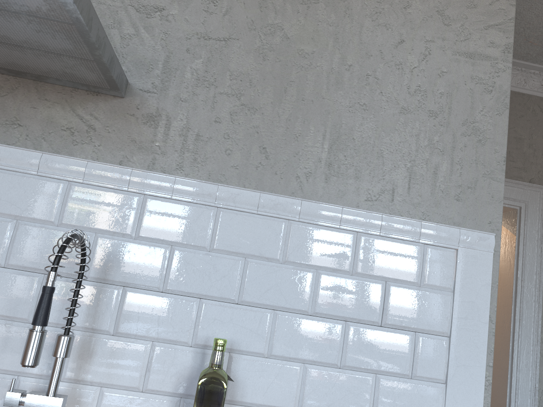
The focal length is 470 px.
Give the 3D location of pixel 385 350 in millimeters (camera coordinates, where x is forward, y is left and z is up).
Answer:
(1220, -243, -382)

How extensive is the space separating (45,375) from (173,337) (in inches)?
11.8

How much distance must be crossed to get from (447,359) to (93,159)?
108 centimetres

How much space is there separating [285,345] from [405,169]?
602mm

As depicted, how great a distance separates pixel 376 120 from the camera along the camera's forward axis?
1.38 m

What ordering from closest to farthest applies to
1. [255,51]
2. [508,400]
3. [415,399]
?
1. [415,399]
2. [255,51]
3. [508,400]

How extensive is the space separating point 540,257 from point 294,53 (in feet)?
9.54

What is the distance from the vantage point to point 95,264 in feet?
3.82

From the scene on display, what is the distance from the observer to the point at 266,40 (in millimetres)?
1385

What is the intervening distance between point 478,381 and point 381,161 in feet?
2.12

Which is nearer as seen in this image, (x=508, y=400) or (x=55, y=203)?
(x=55, y=203)

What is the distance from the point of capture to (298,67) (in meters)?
1.38

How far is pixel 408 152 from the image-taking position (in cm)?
138

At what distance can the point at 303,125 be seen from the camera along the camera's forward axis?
135cm

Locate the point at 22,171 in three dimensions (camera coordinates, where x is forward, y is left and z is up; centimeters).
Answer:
(118, 68, 8)

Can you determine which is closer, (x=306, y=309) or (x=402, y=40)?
(x=306, y=309)

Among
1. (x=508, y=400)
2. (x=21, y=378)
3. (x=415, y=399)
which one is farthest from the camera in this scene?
(x=508, y=400)

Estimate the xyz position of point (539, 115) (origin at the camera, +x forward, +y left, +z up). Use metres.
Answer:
(3.73, -1.96, 0.70)

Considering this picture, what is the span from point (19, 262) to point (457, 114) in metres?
1.27

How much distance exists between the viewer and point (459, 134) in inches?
55.6

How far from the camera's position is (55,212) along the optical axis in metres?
1.17

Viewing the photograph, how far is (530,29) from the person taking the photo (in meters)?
3.22
